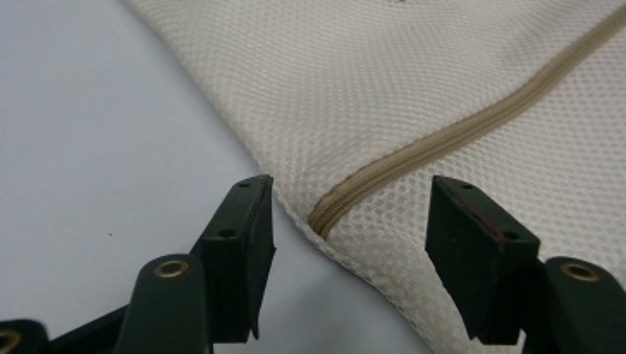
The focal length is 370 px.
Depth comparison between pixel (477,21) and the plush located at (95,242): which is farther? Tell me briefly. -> No plush in view, so I can't say.
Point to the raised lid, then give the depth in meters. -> No raised lid in view, so I can't say.
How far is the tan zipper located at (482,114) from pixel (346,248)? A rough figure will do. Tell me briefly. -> The real-world distance between the tan zipper located at (482,114) and pixel (346,248) is approximately 0.11 metres.
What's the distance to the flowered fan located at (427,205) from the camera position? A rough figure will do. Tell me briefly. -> No flowered fan in view, so I can't say.
